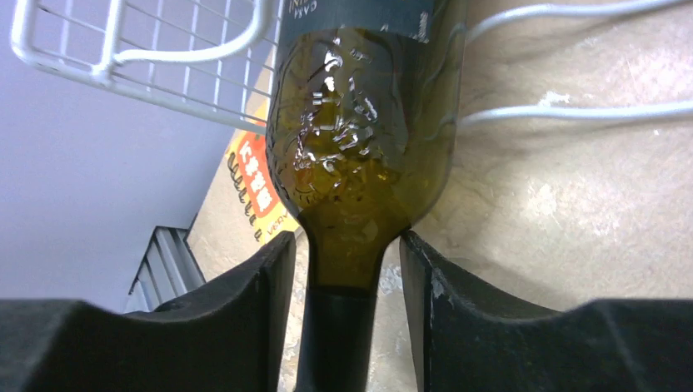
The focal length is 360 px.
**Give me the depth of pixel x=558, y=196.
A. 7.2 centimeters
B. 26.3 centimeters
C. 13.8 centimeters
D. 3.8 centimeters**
C

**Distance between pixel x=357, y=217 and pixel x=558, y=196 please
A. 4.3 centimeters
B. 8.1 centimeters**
B

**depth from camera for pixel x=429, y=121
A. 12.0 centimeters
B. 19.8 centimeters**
A

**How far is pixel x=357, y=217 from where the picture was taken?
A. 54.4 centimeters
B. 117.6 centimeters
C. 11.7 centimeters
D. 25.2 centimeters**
C

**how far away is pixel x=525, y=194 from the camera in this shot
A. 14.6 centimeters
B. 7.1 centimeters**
A

